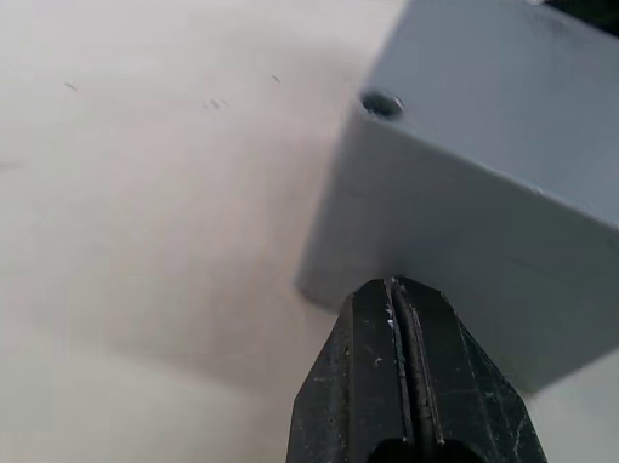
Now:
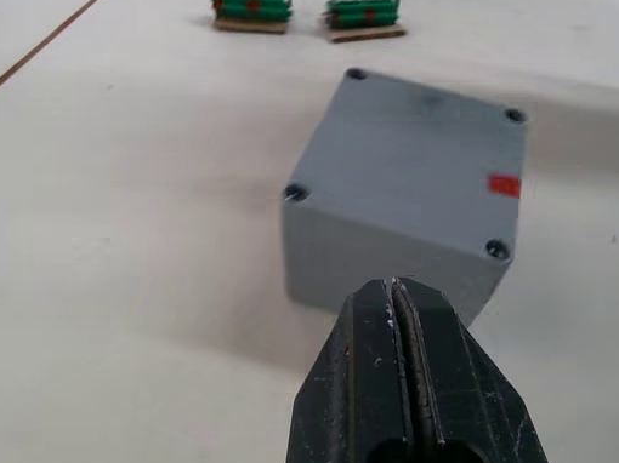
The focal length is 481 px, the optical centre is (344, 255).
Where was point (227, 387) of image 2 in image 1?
[192, 434]
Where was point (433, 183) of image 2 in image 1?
[591, 134]
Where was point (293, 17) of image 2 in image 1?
out of view
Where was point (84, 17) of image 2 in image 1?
out of view
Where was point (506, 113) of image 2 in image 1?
out of view
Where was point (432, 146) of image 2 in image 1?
[573, 82]
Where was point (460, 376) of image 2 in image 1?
on the gripper
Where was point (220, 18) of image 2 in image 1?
out of view
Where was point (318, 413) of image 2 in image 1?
on the gripper
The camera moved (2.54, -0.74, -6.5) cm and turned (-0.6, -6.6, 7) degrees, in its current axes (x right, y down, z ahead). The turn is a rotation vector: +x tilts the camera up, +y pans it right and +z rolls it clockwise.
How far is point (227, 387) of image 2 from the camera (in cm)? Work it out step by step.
Match in image 1: (192, 434)
Lens distortion: small
With the camera's turn undone = (192, 434) rotated by (0.6, 6.6, -7) degrees = (273, 437)
Disparity in y = 437 - 387 = 50 px
Pixels from centre = 437 - 255 = 182 px
Depth = (focal length * move down - pixels from centre * move ahead) / disparity = (481 * (-0.74) - 182 * (-6.5)) / 50 = (-355.94 - (-1183)) / 50 = 827.06 / 50 = 16.5 cm
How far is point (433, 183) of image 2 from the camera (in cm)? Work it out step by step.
Match in image 1: (591, 134)
Lens distortion: small
With the camera's turn undone = (591, 134) rotated by (0.6, 6.6, -7) degrees = (648, 85)
Disparity in x = 648 - 433 = 215 px
Pixels from centre = 648 - 344 = 304 px
Depth = (focal length * move right - pixels from centre * move ahead) / disparity = (481 * 2.54 - 304 * (-6.5)) / 215 = (1221.74 - (-1976)) / 215 = 3197.74 / 215 = 14.9 cm
